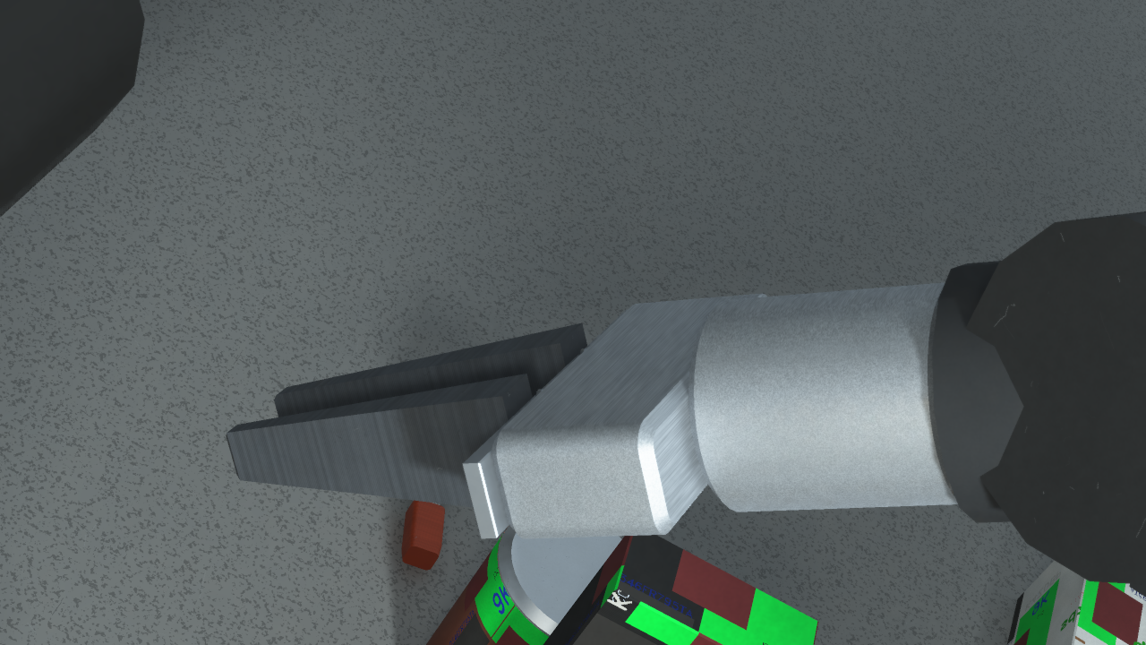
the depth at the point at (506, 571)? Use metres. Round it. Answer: 0.93 m
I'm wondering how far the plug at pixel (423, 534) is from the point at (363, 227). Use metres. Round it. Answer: 0.22 m
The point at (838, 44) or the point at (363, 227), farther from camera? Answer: the point at (838, 44)
